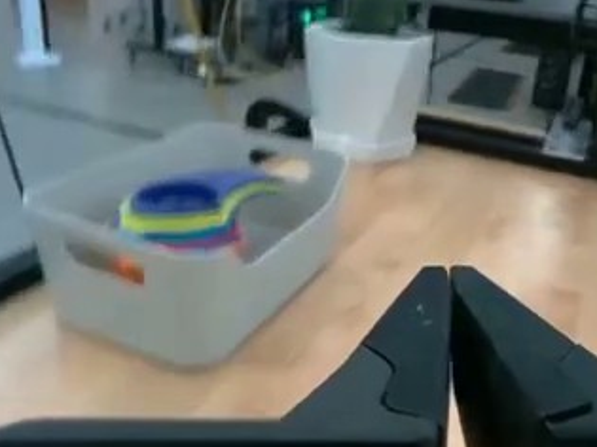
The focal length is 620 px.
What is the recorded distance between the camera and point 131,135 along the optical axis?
3169 mm

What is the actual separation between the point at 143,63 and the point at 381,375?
4702 mm

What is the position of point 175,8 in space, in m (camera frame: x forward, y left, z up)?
(4.583, 0.880, 1.573)

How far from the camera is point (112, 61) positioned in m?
4.488

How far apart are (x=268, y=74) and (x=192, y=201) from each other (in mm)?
4145

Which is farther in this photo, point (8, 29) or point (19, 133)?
point (8, 29)

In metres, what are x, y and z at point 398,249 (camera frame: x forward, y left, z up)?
(0.504, -0.084, -0.021)

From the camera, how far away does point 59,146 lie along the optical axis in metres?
2.985

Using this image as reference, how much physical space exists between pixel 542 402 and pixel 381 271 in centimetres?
41.5

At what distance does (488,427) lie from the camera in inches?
3.07

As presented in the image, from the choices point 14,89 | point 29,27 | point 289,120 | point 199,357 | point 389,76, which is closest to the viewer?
point 199,357

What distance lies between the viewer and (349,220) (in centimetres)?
54.9

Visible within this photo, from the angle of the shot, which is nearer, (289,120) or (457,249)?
(457,249)

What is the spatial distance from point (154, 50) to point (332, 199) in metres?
4.620

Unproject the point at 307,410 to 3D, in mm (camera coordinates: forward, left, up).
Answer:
(61, -1, -18)

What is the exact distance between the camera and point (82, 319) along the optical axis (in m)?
0.381

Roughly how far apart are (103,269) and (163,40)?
4.484 m

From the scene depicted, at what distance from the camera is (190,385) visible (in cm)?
35.5

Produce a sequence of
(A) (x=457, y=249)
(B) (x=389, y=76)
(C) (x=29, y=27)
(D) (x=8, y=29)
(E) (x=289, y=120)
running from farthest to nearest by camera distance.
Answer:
1. (D) (x=8, y=29)
2. (C) (x=29, y=27)
3. (E) (x=289, y=120)
4. (B) (x=389, y=76)
5. (A) (x=457, y=249)

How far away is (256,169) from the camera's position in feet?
1.508

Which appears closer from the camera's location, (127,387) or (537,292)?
(127,387)

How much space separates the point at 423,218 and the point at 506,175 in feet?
0.566

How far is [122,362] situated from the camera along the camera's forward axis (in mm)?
369
